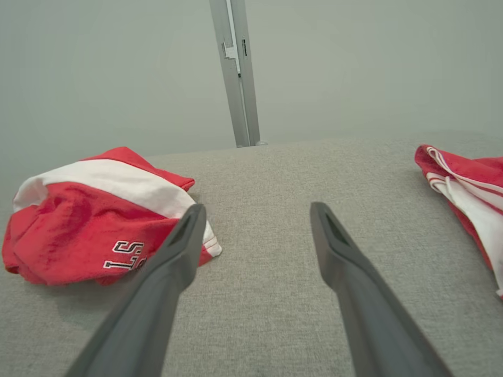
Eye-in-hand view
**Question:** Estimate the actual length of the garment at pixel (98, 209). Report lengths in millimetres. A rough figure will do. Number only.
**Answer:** 158

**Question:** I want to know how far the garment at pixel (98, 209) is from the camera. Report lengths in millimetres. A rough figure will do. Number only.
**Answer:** 191

